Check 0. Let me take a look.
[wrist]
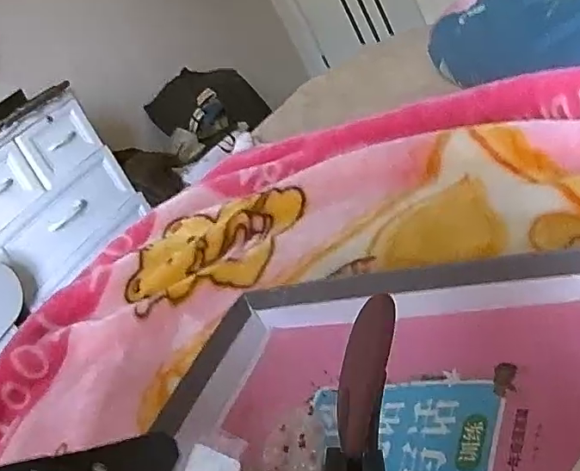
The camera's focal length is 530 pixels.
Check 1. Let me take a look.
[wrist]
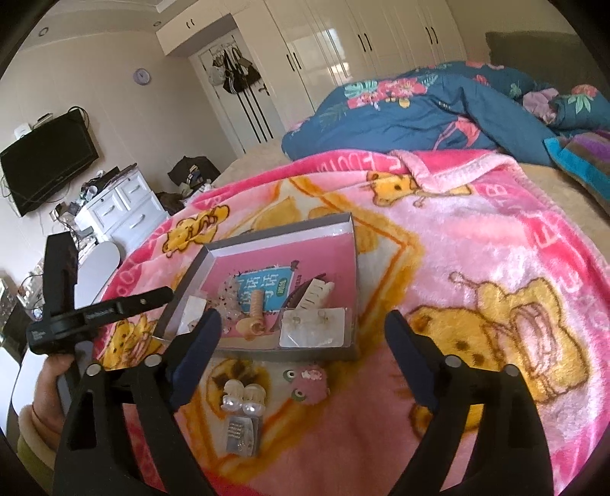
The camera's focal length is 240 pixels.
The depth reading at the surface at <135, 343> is 34.1 centimetres.
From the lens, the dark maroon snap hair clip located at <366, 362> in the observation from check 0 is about 12.3 centimetres away.
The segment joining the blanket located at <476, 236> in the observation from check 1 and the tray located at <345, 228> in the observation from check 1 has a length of 21.0 centimetres.
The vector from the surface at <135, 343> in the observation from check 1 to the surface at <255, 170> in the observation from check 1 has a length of 87.0 centimetres.
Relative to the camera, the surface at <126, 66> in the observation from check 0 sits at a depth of 216.9 centimetres.
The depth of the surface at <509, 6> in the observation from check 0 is 56.8 centimetres.
